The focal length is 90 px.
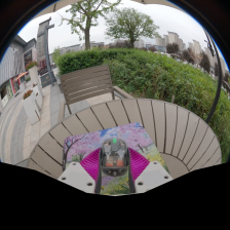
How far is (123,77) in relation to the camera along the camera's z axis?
7.140 ft

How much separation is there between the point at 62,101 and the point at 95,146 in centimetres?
228.3

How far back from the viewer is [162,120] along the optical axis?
316 mm

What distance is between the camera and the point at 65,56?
86.90 inches

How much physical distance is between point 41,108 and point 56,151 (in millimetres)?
2591

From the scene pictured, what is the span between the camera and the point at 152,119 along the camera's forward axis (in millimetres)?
325

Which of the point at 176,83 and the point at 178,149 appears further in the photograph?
the point at 176,83

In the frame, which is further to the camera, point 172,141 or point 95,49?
point 95,49

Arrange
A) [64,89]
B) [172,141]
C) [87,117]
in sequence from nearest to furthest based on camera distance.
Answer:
1. [172,141]
2. [87,117]
3. [64,89]

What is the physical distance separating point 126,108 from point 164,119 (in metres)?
0.169

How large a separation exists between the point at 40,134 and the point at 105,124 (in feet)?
5.536

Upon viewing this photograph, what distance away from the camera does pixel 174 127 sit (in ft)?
0.923

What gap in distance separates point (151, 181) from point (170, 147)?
21.9 cm

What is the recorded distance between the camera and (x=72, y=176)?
6.7 cm

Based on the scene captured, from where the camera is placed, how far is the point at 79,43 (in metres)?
3.325

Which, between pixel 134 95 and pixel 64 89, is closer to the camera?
pixel 64 89

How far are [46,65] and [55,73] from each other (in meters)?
0.789

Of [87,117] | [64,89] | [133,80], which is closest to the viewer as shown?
[87,117]

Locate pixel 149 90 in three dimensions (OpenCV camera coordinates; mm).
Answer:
(720, -501, 1752)

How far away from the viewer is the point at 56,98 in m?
2.256

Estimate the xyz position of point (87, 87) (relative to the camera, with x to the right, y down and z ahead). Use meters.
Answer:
(-0.260, -0.256, 0.804)

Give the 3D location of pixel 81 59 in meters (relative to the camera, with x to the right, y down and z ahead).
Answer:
(-1.179, -1.957, 2.553)

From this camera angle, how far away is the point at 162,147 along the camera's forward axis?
23.1 centimetres
